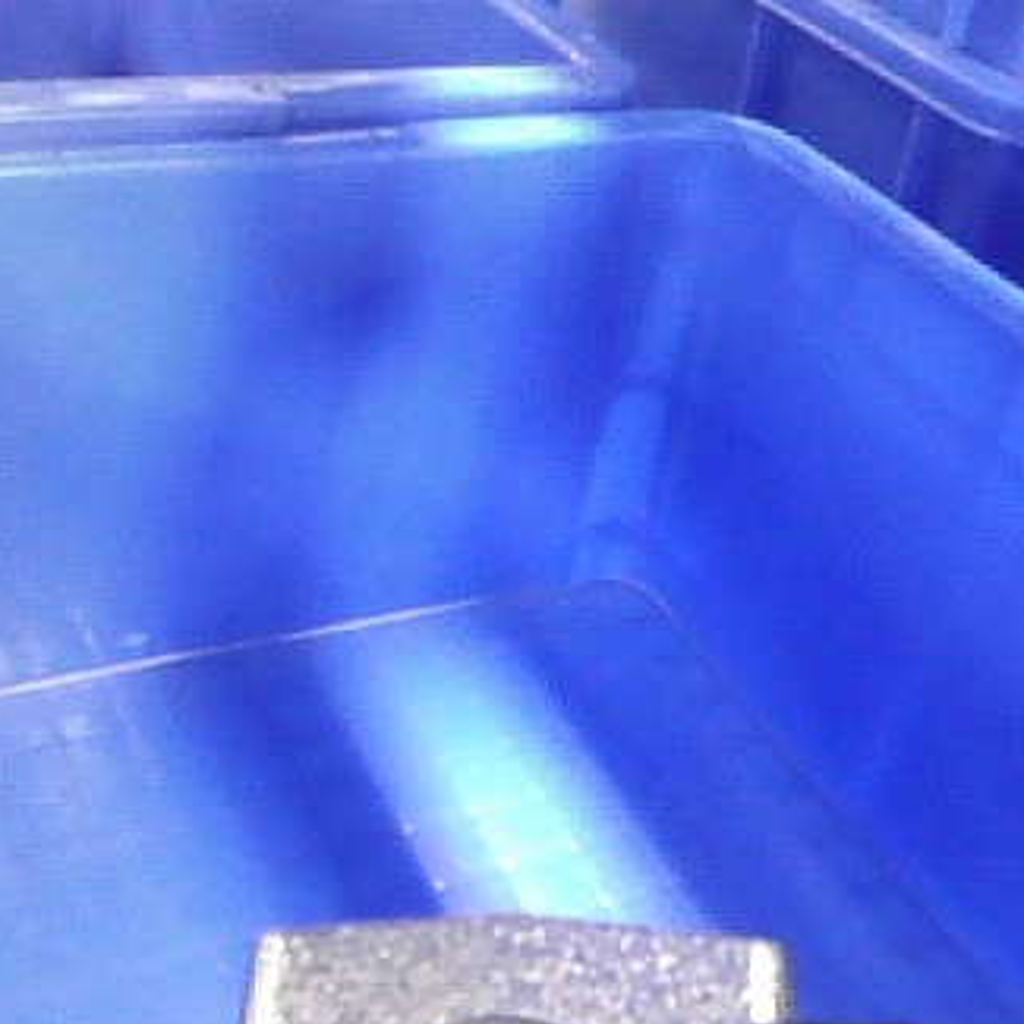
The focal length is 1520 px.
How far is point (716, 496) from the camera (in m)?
0.498
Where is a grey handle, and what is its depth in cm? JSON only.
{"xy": [508, 1003], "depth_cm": 11.0}
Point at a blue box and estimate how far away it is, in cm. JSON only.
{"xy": [943, 537], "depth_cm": 40.4}
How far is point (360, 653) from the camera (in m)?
0.483
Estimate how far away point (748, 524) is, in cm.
48.6
